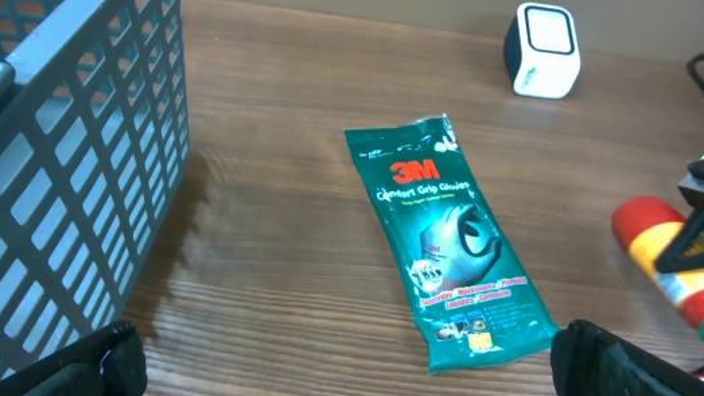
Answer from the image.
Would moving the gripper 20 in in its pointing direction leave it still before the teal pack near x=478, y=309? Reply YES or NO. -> NO
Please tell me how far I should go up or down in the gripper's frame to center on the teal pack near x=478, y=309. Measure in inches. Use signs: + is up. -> -7.9
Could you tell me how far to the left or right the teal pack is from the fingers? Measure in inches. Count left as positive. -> -4.4
